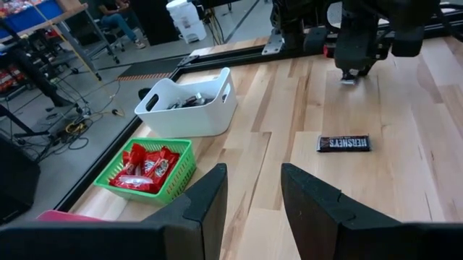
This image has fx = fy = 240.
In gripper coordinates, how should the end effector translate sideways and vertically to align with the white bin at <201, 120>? 7.2 cm left, 7.6 cm down
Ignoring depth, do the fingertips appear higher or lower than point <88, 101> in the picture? Lower
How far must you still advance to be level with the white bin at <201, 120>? About 33.1 cm
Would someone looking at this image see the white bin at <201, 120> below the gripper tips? No
